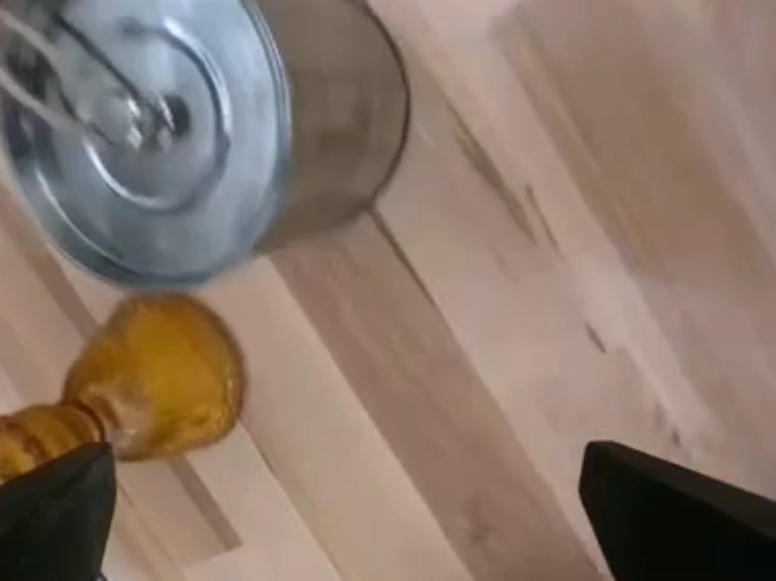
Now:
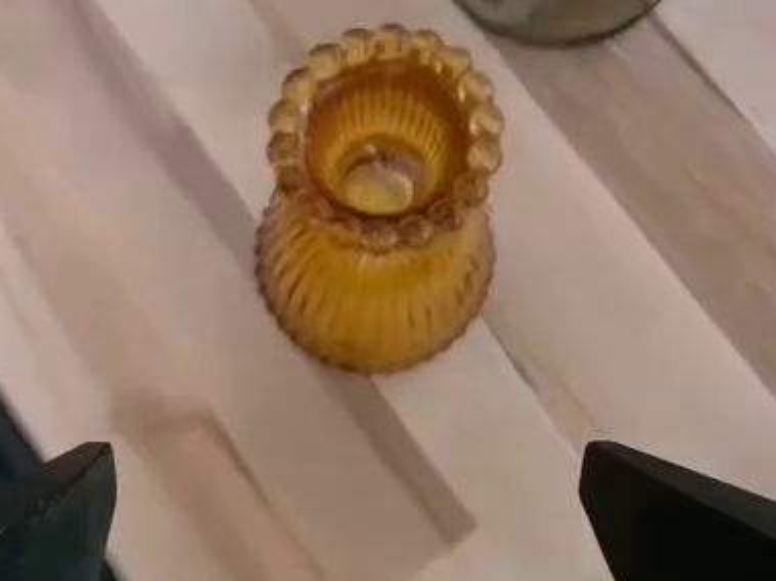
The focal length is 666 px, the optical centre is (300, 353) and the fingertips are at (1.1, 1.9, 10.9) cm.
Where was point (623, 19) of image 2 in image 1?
[344, 215]
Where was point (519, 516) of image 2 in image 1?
[266, 544]
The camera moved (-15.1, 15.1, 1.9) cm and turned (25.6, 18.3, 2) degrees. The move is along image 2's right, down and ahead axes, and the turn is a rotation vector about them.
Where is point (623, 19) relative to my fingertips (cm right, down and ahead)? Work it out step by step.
Match in image 1: (344, 215)
Lens distortion: small
Corrected for the turn = (344, 215) rotated by (-25.6, -18.3, -2) degrees = (124, 523)
Disparity in y = 523 - 19 = 504 px
Pixels from centre = 523 - 353 = 170 px
Depth = (focal length × move down - pixels from centre × move ahead) / disparity = (666 × 15.1 - 170 × 1.9) / 504 = (10056.6 - 323) / 504 = 9733.6 / 504 = 19.3 cm
Right of the camera ≈ 9.5 cm
Down from the camera ≈ -9.8 cm
From the fingertips = (right, down, depth) - fingertips = (9.5, -9.8, 19.3) - (1.1, 1.9, 10.9) = (8.4, -11.7, 8.4) cm
Is that point where the fingertips would close? no
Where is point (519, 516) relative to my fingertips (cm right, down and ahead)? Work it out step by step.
Match in image 1: (266, 544)
Lens distortion: small
Corrected for the turn = (266, 544) rotated by (-25.6, -18.3, -2) degrees = (7, 991)
Disparity in x = 7 - 519 = -512 px
Pixels from centre = 7 - 300 = -293 px
Depth = (focal length × move right - pixels from centre × move ahead) / disparity = (666 × (-15.1) - (-293) × 1.9) / (-512) = (-10056.6 - (-556.7)) / (-512) = -9499.9 / (-512) = 18.6 cm
Right of the camera = (x - centre x) × depth / focal length = (519 - 300) × 18.6 / 666 = 6.1 cm
Down from the camera = (y - centre y) × depth / focal length = (516 - 353) × 18.6 / 666 = 4.6 cm
From the fingertips = (right, down, depth) - fingertips = (6.1, 4.6, 18.6) - (1.1, 1.9, 10.9) = (5.0, 2.7, 7.7) cm
Is that point where the fingertips would close? no
